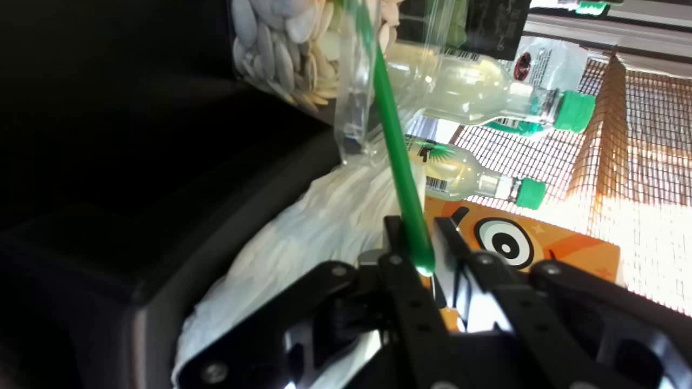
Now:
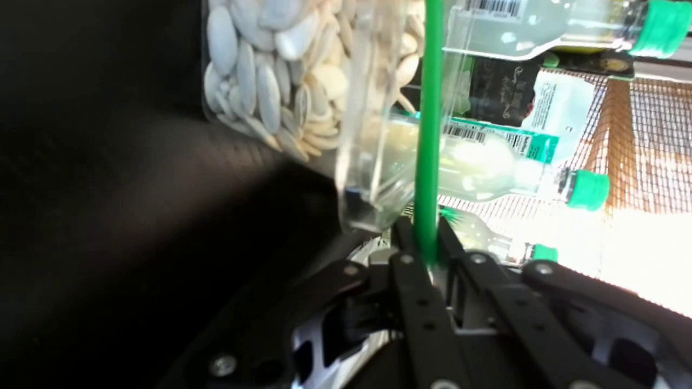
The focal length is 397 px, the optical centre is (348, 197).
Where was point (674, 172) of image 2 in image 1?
[665, 164]
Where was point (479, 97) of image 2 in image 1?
[475, 29]
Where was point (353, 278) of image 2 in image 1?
on the gripper
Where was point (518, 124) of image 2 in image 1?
[511, 58]
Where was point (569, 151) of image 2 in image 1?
hidden
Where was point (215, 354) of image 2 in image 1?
on the gripper
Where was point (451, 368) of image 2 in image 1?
on the gripper
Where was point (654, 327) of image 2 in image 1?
on the gripper
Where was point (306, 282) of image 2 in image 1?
on the gripper
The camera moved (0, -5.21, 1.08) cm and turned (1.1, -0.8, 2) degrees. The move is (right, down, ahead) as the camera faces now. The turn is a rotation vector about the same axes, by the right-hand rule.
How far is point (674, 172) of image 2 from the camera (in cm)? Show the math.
Match in image 1: (665, 164)
Lens distortion: small
Without the rotation = (665, 164) rotated by (-1.1, 0.8, -2) degrees = (672, 160)
Shift in y = 160 - 172 = -12 px
Pixels from centre = 160 - 197 = -37 px
Depth = (focal length · move down - pixels from centre · move ahead) / shift = (397 · (-5.21) - (-37) · 1.08) / (-12) = (-2068.37 - (-39.96)) / (-12) = -2028.41 / (-12) = 169.0 cm
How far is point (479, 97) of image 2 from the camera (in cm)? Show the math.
Match in image 1: (475, 29)
Lens distortion: small
Without the rotation = (475, 29) rotated by (-1.1, 0.8, -2) degrees = (474, 33)
Shift in y = 33 - 97 = -64 px
Pixels from centre = 33 - 197 = -164 px
Depth = (focal length · move down - pixels from centre · move ahead) / shift = (397 · (-5.21) - (-164) · 1.08) / (-64) = (-2068.37 - (-177.12)) / (-64) = -1891.25 / (-64) = 29.6 cm
